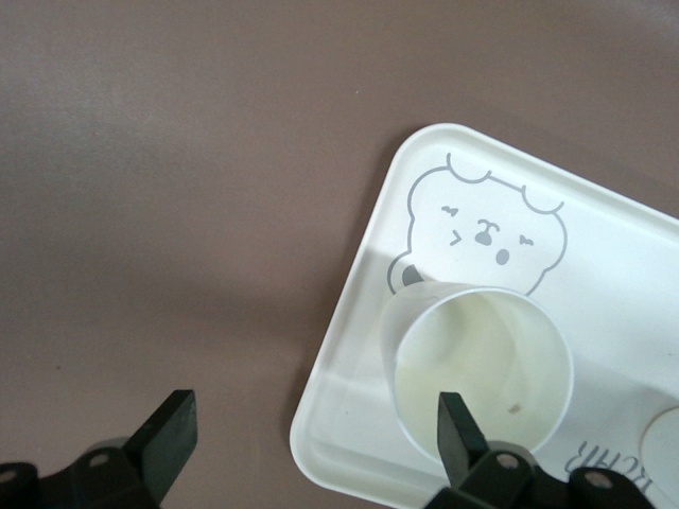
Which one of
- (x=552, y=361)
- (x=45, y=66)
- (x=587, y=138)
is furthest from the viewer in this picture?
(x=587, y=138)

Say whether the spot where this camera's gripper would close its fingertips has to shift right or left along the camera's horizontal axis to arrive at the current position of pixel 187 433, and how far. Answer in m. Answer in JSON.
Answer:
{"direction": "left", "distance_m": 0.044}

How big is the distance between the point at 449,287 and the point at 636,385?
6.66 inches

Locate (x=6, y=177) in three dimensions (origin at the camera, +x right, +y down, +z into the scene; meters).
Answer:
(-0.180, -0.044, 0.219)

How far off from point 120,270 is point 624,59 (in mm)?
321

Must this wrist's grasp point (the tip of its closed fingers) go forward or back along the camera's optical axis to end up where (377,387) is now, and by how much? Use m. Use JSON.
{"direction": "forward", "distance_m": 0.080}

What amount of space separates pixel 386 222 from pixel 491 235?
0.06m

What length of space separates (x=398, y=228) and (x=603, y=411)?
0.596 ft

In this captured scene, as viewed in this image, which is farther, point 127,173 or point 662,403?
point 662,403

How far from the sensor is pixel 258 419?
0.24m

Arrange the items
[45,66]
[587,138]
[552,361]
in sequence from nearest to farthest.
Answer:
[552,361] < [45,66] < [587,138]

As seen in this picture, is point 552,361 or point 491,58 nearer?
point 552,361

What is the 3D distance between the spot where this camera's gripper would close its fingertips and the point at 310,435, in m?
0.09

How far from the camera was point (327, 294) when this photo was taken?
9.50 inches

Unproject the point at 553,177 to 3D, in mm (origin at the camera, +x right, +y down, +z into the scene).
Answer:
(123, -48, 239)

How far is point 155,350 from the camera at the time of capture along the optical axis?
0.23m

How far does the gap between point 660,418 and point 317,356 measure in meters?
0.23

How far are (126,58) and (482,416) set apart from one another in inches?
10.32

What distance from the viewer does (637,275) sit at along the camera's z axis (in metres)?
0.26

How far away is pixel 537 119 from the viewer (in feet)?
0.80

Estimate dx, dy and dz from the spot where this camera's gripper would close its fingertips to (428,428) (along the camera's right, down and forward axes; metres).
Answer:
(0.049, 0.014, 0.019)

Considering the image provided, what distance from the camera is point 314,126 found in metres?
0.23

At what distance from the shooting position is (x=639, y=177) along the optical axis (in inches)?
10.00

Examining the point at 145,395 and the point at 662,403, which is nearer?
the point at 145,395

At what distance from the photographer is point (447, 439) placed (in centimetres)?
13.7

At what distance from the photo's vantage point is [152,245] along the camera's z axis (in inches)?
9.02

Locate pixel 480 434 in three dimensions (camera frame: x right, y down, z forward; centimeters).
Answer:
(4.0, 5.1, 11.9)
